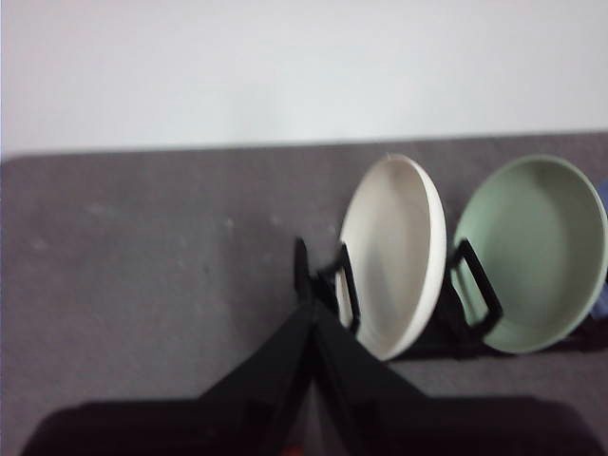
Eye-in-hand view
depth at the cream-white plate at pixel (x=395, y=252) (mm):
442
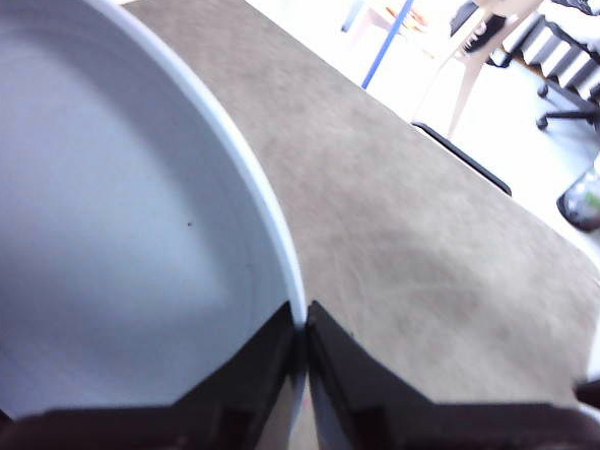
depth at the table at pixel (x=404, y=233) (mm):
601
